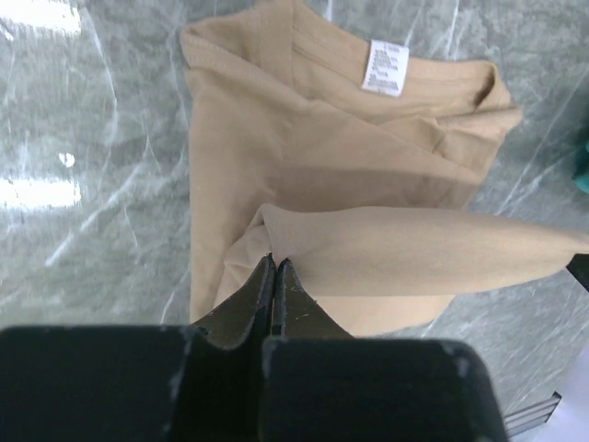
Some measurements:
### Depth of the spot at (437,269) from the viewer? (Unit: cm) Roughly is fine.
19 cm

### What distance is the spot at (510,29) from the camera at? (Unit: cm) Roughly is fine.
27 cm

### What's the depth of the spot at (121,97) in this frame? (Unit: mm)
188 mm

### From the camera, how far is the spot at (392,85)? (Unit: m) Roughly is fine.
0.24 m

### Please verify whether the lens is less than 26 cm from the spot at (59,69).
Yep

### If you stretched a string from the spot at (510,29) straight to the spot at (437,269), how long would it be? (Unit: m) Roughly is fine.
0.21 m

